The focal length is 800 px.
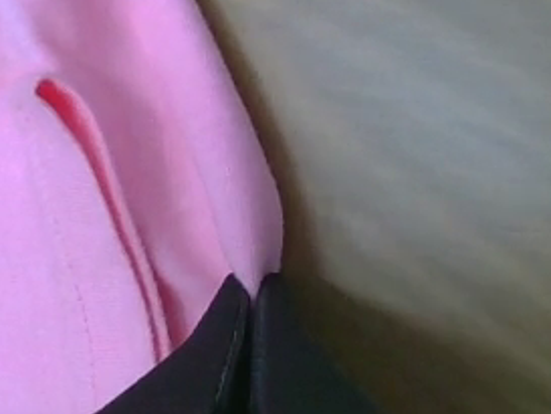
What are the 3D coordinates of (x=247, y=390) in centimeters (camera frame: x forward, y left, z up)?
(10.2, 0.4, -2.3)

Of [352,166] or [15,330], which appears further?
[15,330]

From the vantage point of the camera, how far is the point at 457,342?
137 mm

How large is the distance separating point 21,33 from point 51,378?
7.1 centimetres

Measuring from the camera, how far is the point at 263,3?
0.153 metres

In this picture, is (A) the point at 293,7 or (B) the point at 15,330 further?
(B) the point at 15,330

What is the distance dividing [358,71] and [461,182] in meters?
0.028

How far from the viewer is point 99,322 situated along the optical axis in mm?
161

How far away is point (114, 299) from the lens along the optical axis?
159 millimetres

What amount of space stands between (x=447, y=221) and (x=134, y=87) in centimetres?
6.7

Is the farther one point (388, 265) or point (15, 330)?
point (15, 330)

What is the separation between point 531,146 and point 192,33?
0.067 m

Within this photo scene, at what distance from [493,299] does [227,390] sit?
0.058m

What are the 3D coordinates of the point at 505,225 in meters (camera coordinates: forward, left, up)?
(0.133, -0.039, -0.003)

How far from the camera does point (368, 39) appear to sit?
0.144 meters

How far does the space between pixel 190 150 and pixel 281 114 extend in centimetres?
1.9

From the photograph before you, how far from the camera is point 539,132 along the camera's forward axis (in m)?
0.131

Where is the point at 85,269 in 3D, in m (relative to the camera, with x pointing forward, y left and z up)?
(0.161, 0.038, -0.013)

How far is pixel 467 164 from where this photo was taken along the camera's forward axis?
0.447 feet

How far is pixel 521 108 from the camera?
0.132m

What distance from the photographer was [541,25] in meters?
0.130
